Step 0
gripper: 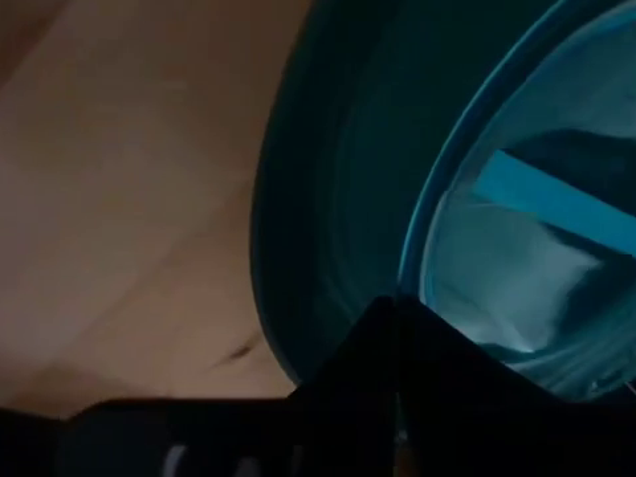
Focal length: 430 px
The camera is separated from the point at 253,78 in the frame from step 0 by 10cm.
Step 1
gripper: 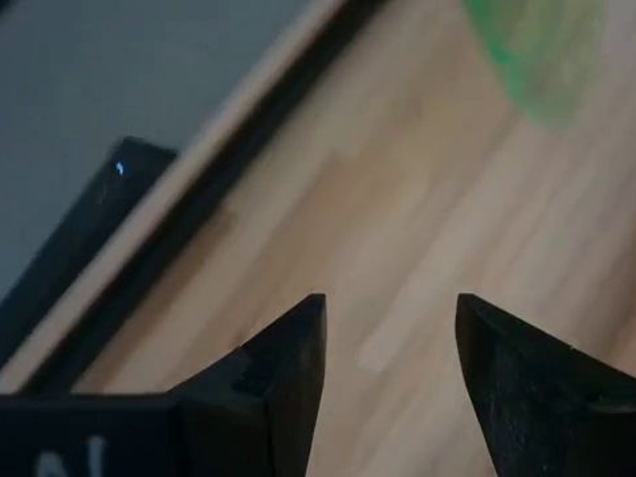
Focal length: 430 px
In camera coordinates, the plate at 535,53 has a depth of 31cm.
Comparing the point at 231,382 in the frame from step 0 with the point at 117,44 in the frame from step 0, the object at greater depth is the point at 231,382 in the frame from step 0.
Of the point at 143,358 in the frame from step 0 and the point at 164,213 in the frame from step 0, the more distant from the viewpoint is the point at 143,358 in the frame from step 0.
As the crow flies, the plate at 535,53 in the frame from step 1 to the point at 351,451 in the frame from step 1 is 32cm.
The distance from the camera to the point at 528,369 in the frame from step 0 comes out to 16cm.
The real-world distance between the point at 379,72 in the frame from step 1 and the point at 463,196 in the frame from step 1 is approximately 11cm.
